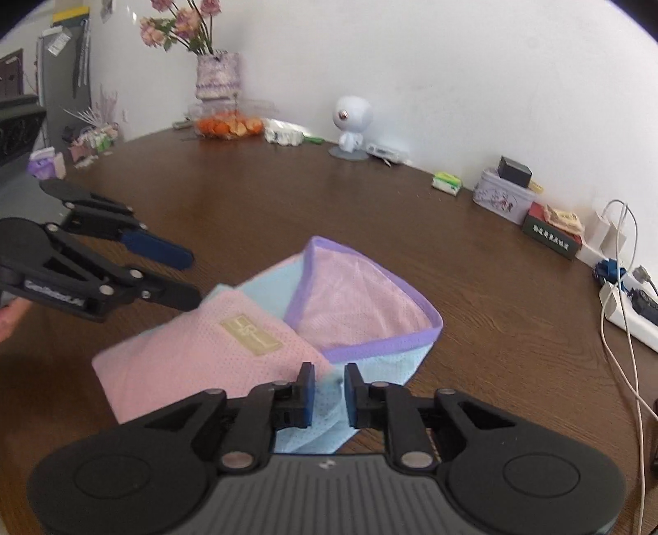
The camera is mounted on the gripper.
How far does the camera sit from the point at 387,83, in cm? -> The point at 387,83 is at a depth of 53.1 cm.
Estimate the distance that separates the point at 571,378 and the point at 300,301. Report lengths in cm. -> The Euclidean distance from the point at 571,378 to the point at 300,301 measures 27.0 cm.
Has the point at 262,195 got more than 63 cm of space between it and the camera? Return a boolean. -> False
